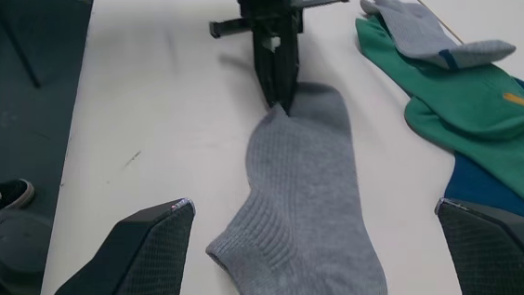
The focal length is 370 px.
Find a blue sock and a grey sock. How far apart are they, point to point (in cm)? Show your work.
Blue sock: pixel (472, 184), depth ≈ 26.2 cm
Grey sock: pixel (297, 254), depth ≈ 20.2 cm
Offset across the image ≈ 13.4 cm
Depth offset = 26.2 - 20.2 = 6.0 cm
Distance = √(offset across the image² + depth offset²) = √(13.4² + 6.0²) = 14.7 cm
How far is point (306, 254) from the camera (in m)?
0.203
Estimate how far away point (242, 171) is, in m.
0.247
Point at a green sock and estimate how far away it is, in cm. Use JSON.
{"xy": [475, 112], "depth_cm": 29.8}
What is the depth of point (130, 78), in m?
0.300
